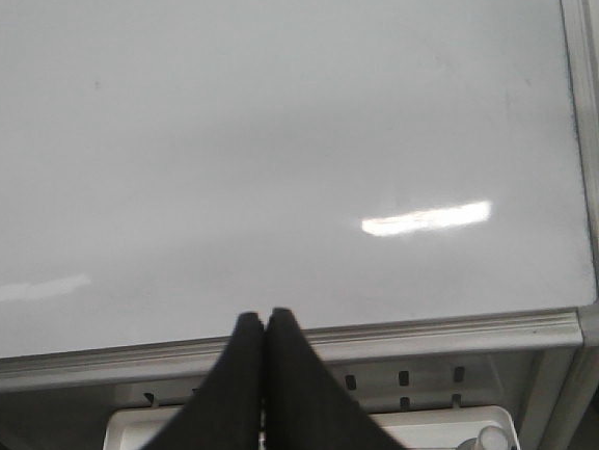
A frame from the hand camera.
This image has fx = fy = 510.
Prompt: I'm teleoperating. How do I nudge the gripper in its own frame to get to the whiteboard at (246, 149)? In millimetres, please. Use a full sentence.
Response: My fingers reach the whiteboard at (246, 149) once I move 12 millimetres left, 4 millimetres up and 177 millimetres forward.

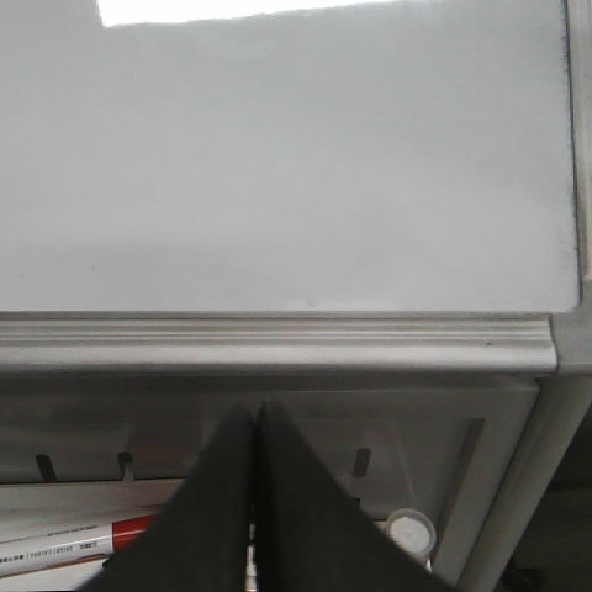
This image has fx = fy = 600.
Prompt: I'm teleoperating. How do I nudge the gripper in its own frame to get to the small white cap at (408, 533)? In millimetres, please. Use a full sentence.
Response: My fingers reach the small white cap at (408, 533) once I move 55 millimetres right, 94 millimetres down and 78 millimetres forward.

